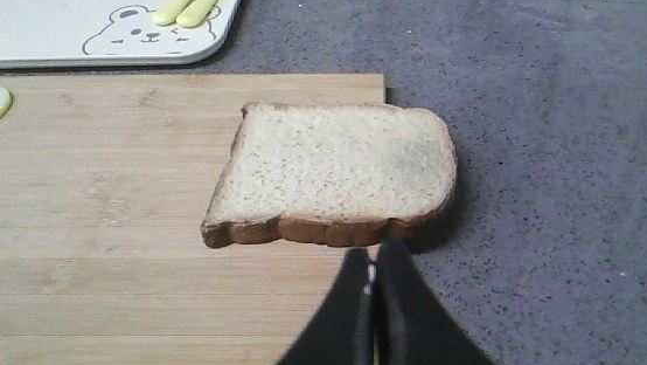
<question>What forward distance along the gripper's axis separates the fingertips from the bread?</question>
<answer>202 mm or so.</answer>
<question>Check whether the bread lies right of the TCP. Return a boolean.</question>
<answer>false</answer>
